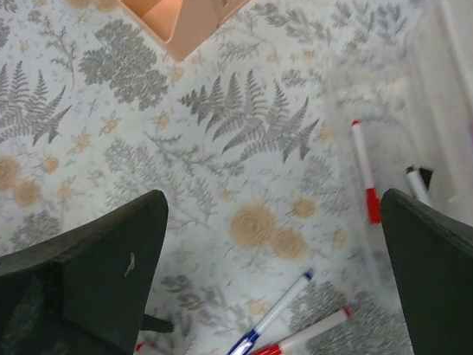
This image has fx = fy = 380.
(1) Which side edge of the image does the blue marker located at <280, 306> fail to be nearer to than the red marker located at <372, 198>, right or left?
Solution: right
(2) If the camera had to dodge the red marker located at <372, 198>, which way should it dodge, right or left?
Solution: left
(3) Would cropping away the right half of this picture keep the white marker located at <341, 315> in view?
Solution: no
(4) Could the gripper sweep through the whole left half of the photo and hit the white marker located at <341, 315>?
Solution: no
